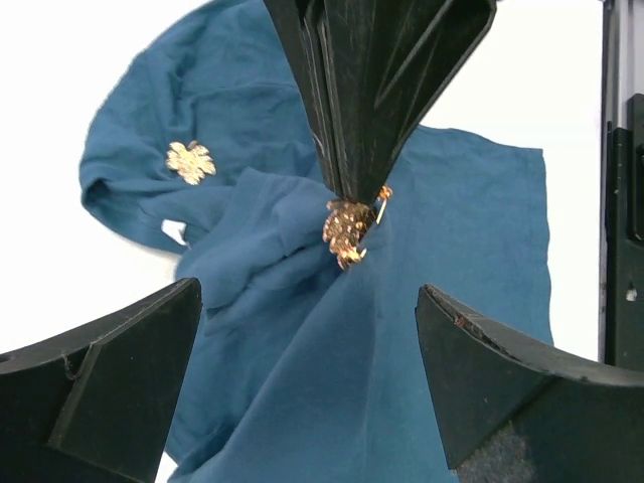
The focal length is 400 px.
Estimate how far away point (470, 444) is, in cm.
9.4
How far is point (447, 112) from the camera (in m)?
0.410
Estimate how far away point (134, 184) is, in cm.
31.7
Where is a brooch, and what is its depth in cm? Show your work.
Location: (191, 161)
Edges: (170, 143), (206, 173)
Apparent span = √((206 - 170)² + (173 - 143)²) = 47 px
True span ≈ 4.1 cm
Depth = focal length · true span / apparent span = 400 · 4.1 / 47 = 34.9 cm
